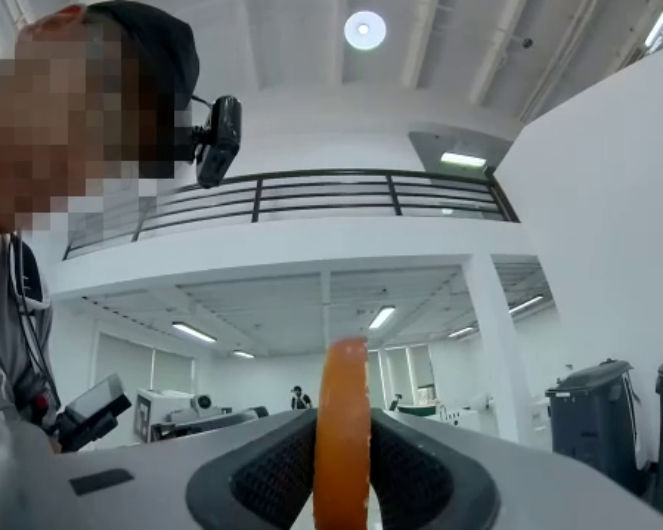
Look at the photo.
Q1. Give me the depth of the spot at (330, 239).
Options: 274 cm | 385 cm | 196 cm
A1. 196 cm

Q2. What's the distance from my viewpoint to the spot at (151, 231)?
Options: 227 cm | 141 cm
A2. 227 cm

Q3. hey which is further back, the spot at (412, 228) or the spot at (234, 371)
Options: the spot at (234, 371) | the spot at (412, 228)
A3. the spot at (234, 371)

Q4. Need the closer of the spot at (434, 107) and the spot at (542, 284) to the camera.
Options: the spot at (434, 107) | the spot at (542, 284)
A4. the spot at (542, 284)

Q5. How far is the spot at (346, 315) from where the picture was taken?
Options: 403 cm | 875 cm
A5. 403 cm

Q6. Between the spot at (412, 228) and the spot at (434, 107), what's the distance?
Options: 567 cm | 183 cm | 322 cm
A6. 322 cm

